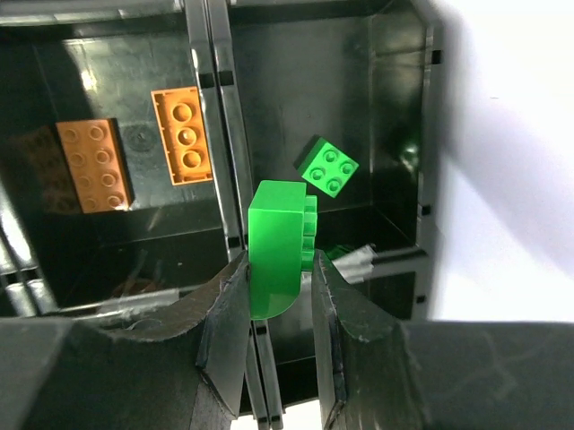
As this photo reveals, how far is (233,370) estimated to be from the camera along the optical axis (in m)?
0.10

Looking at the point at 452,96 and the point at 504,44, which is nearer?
the point at 504,44

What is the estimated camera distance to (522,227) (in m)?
0.17

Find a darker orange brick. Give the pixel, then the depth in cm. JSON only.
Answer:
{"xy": [94, 165], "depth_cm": 23.8}

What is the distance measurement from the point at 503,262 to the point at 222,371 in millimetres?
165

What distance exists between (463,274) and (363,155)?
0.379 feet

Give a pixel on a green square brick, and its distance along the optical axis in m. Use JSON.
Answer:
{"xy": [327, 165], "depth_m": 0.259}

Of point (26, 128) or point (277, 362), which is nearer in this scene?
point (26, 128)

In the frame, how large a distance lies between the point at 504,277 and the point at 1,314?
0.28 metres

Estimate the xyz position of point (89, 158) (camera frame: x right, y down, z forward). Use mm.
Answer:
(-138, -37, 236)

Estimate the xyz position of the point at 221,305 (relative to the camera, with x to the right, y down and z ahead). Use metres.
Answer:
(-0.018, 0.023, 0.087)

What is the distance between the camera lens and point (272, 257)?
136 millimetres

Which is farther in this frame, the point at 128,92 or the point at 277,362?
the point at 277,362

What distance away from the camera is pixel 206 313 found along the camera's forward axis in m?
0.08

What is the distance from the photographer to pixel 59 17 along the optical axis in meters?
0.18

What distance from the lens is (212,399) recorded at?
7.8cm

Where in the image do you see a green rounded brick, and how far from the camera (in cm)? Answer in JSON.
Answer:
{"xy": [279, 260], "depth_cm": 13.6}

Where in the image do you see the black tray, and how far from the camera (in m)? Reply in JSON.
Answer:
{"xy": [421, 134], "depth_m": 0.204}

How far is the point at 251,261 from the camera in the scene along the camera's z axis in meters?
0.14

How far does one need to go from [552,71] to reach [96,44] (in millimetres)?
248

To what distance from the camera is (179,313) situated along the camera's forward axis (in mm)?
80
